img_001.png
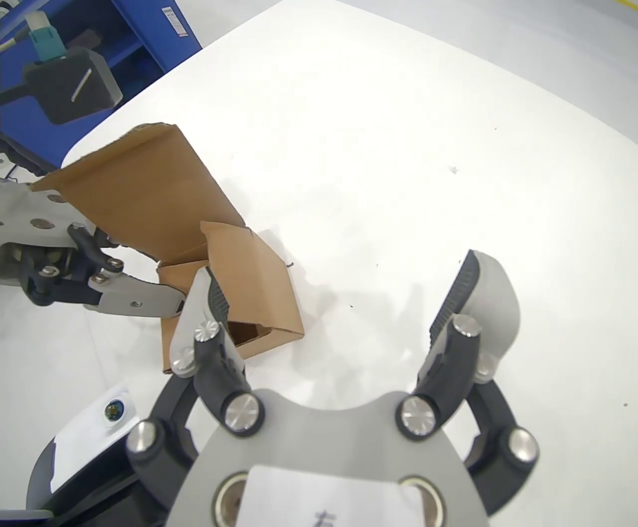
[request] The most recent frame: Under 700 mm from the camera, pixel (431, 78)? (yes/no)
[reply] Yes.
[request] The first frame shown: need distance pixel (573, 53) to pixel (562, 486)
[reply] 2125 mm.
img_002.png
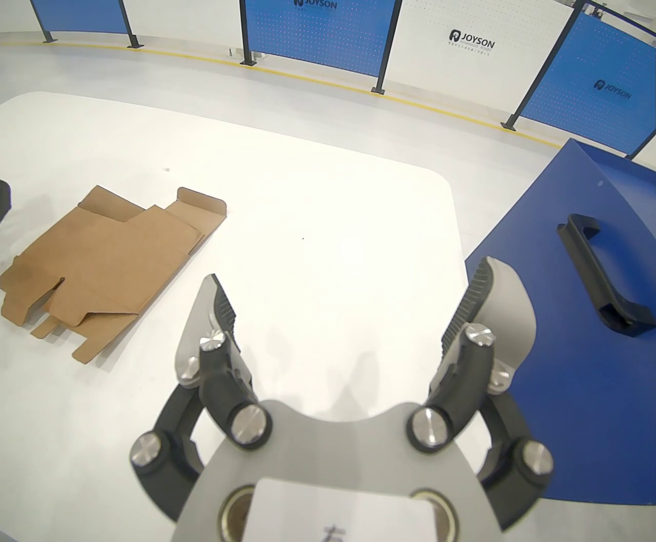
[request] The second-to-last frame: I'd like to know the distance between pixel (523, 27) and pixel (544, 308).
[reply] 2150 mm.
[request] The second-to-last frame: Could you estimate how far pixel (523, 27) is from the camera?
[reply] 1401 mm.
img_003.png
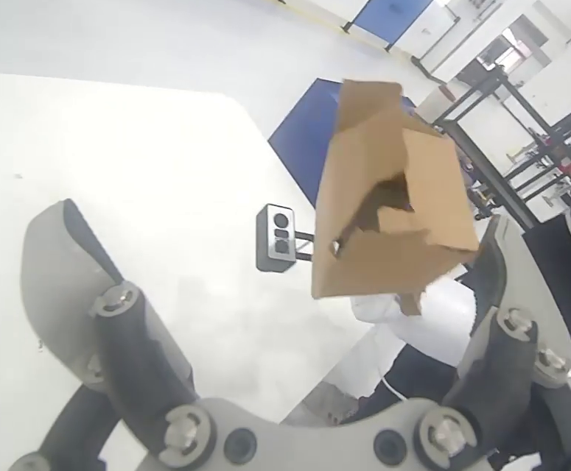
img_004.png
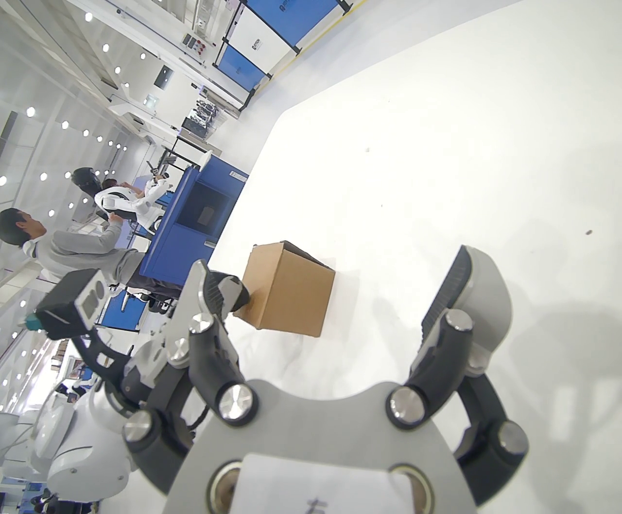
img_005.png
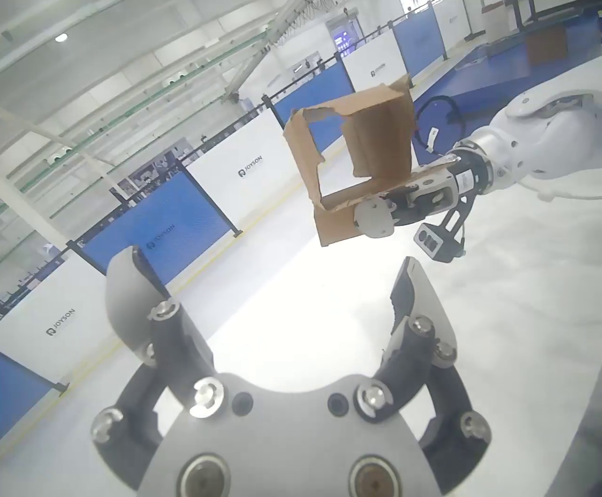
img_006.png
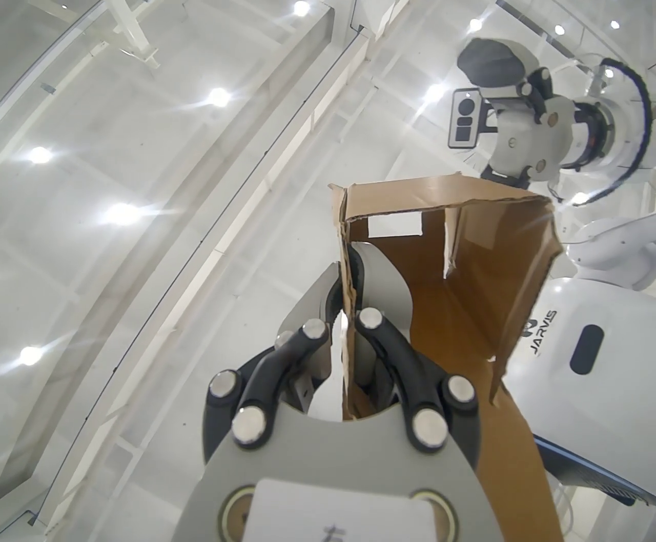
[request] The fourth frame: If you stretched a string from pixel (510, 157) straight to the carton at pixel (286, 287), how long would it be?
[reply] 226 mm.
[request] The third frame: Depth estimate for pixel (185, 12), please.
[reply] 2412 mm.
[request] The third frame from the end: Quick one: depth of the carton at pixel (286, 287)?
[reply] 238 mm.
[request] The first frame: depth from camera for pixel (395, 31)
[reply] 366 mm.
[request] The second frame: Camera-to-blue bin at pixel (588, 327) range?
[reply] 233 mm.
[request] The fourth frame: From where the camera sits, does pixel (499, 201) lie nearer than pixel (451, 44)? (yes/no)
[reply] Yes.
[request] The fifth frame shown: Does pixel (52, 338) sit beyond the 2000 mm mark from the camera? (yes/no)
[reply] Yes.
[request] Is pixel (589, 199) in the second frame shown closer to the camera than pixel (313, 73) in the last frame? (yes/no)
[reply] Yes.
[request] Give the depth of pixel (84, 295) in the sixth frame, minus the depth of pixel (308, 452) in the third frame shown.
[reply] 3173 mm.
